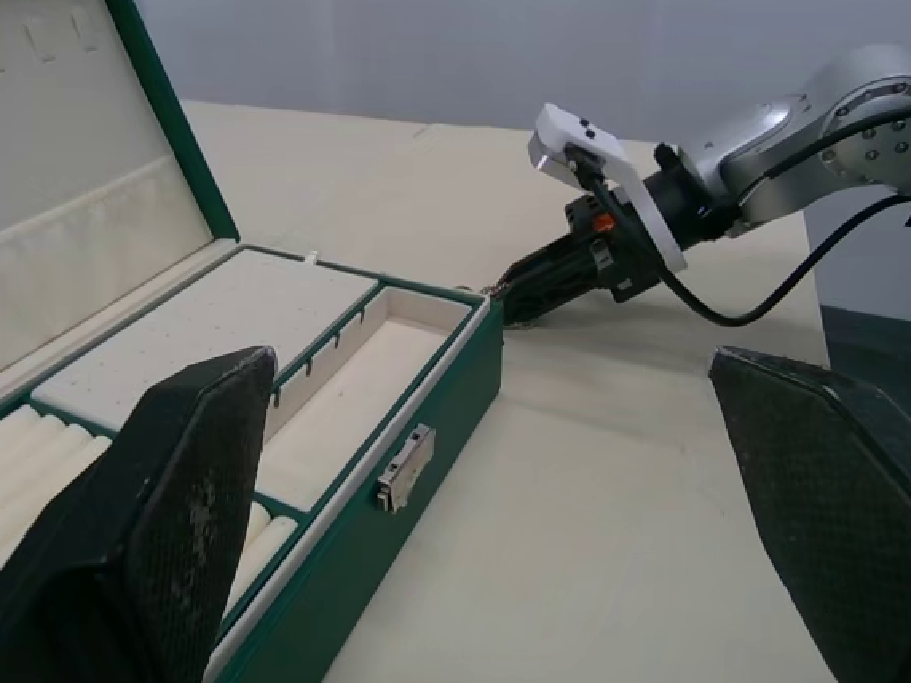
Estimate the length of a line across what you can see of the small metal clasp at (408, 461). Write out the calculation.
Physical size ≈ 3.3 cm
Endpoints: (383, 508), (427, 427)
Size in the image = √((427 - 383)² + (508 - 427)²) = 92 px
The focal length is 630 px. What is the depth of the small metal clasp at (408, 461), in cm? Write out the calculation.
Distance = focal length × physical size / size in the image = 630 × 3.3 / 92 = 22.6 cm
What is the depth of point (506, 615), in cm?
23.4
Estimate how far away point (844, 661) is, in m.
0.07
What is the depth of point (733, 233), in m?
0.34
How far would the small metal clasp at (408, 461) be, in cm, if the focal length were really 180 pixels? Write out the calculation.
Distance = focal length × physical size / size in the image = 180 × 3.3 / 92 = 6.5 cm
